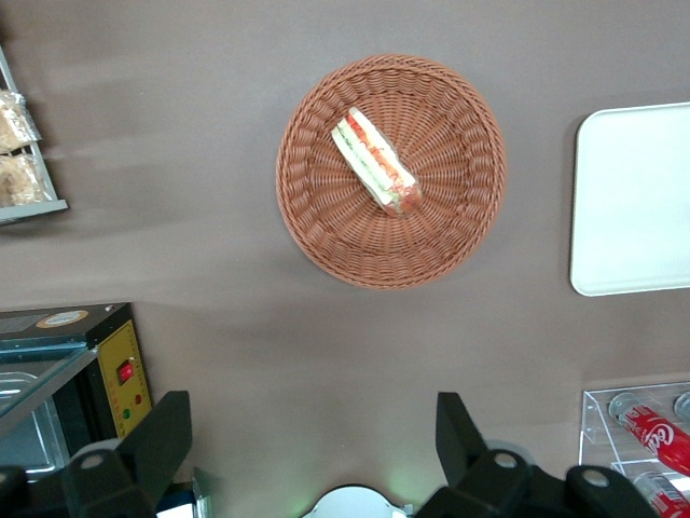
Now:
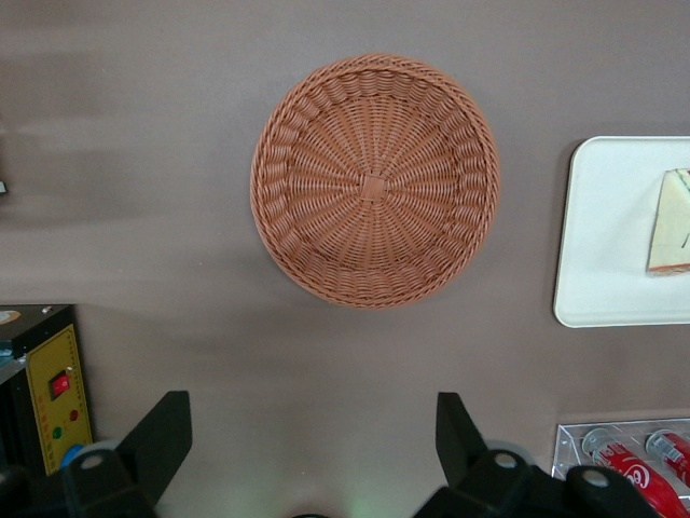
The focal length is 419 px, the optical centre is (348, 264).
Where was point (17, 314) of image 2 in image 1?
[86, 313]
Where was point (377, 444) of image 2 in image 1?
[410, 416]
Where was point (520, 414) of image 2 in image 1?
[545, 382]
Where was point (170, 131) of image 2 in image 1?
[202, 141]
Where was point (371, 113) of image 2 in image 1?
[381, 109]
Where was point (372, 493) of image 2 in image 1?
[408, 462]
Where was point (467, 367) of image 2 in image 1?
[490, 340]
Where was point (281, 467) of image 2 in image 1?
[323, 441]
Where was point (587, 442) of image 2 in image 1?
[613, 406]
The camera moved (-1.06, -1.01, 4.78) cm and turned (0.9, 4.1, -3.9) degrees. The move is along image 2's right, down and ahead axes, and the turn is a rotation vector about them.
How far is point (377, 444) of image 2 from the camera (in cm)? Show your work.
Same point in image 1: (410, 416)
Lens distortion: small
With the camera's turn undone = (410, 416) rotated by (-0.9, -4.1, 3.9) degrees = (369, 425)
Disparity in y = 425 - 444 = -19 px
Pixels from centre = 425 - 264 = 161 px
Depth = (focal length * move down - pixels from centre * move ahead) / disparity = (419 * (-1.01) - 161 * 4.78) / (-19) = (-423.19 - 769.58) / (-19) = -1192.77 / (-19) = 62.8 cm
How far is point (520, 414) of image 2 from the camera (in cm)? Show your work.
Same point in image 1: (545, 382)
Lens distortion: small
With the camera's turn undone = (545, 382) rotated by (-0.9, -4.1, 3.9) degrees = (502, 397)
Disparity in x = 502 - 520 = -18 px
Pixels from centre = 502 - 348 = 154 px
Depth = (focal length * move right - pixels from centre * move ahead) / disparity = (419 * (-1.06) - 154 * 4.78) / (-18) = (-444.14 - 736.12) / (-18) = -1180.26 / (-18) = 65.6 cm
